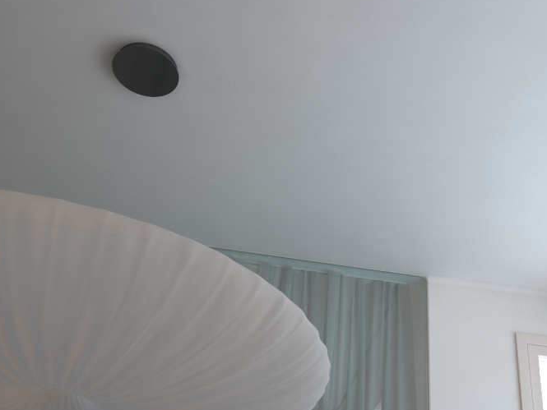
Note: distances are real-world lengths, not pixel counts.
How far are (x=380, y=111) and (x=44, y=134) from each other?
4.56 ft

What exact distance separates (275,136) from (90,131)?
76 centimetres

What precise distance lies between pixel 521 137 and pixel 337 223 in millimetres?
949

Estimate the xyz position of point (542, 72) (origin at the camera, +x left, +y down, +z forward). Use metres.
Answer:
(-0.95, -0.46, 2.56)

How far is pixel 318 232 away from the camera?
11.4ft

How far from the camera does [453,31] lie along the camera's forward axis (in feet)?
8.10

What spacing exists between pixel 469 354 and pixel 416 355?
0.88 feet

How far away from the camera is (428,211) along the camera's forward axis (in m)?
3.26

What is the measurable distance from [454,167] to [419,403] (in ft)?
3.66

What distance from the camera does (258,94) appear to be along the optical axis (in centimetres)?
280

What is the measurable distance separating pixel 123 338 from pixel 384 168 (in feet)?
5.66

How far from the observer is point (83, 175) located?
3.31 m

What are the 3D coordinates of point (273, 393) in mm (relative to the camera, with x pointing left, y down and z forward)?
(1, 489, 1850)

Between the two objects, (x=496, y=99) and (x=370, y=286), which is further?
(x=370, y=286)

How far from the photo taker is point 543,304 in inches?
145

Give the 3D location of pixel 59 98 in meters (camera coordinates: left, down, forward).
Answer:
(0.82, -0.41, 2.94)

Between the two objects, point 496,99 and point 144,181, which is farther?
point 144,181

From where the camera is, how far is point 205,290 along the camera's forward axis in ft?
5.10

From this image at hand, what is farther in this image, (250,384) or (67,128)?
(67,128)

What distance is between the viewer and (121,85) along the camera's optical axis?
9.34 feet

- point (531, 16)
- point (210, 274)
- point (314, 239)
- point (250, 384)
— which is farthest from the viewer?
point (314, 239)

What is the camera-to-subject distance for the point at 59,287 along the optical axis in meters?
1.50

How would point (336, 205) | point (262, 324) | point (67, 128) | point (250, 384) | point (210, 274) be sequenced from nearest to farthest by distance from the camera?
point (210, 274) → point (262, 324) → point (250, 384) → point (67, 128) → point (336, 205)
